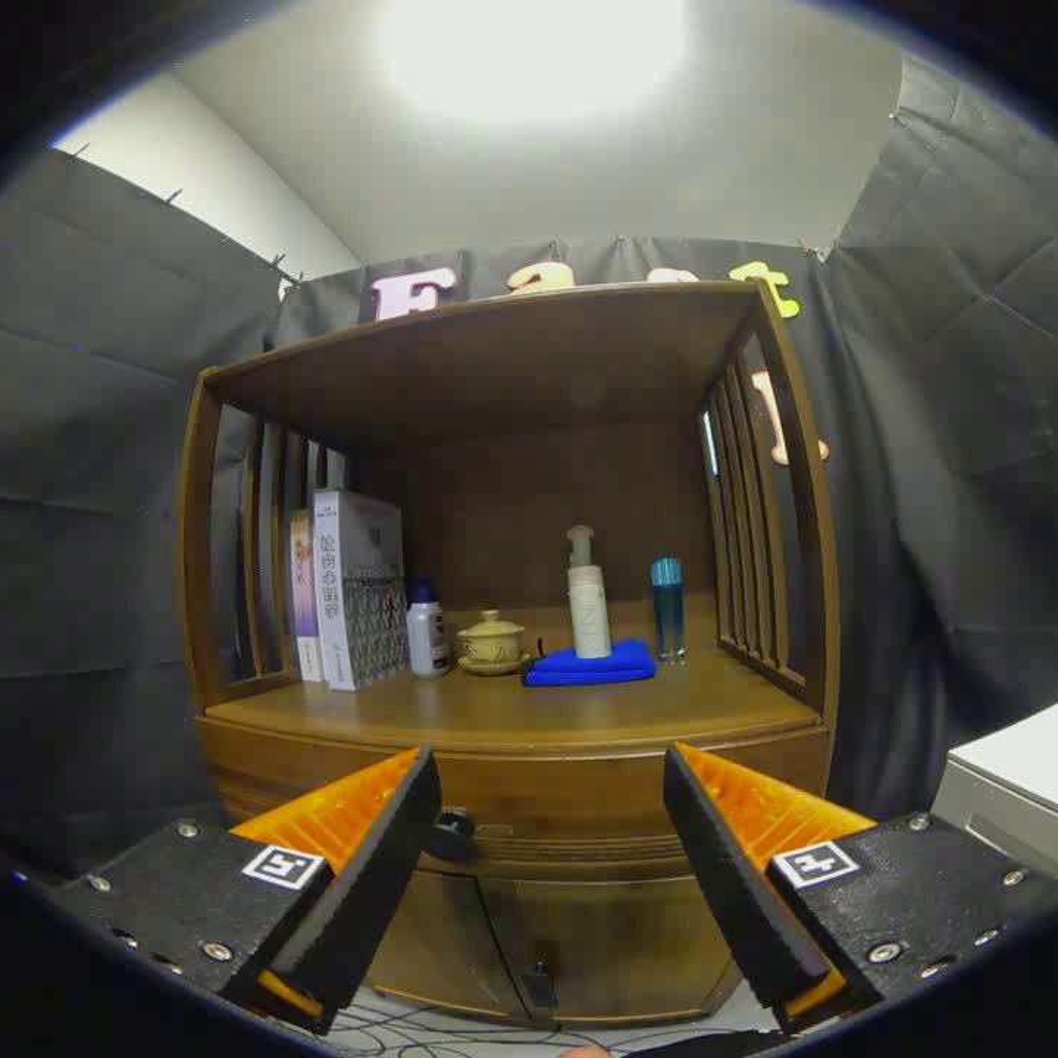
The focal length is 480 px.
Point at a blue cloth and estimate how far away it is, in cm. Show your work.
Position in the image: (559, 670)
Edge pixels: (528, 670), (651, 658)
Span in pixels = √((651 − 528)² + (670 − 658)²) = 124 px
Actual span ≈ 13.0 cm
Distance from the camera = focal length × actual span ÷ span in pixels = 480 × 13.0 ÷ 124 = 50.3 cm
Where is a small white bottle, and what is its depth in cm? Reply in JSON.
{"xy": [585, 575], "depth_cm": 57.4}
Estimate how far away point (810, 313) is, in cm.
111.2
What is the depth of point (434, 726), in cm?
36.4
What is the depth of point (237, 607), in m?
0.928
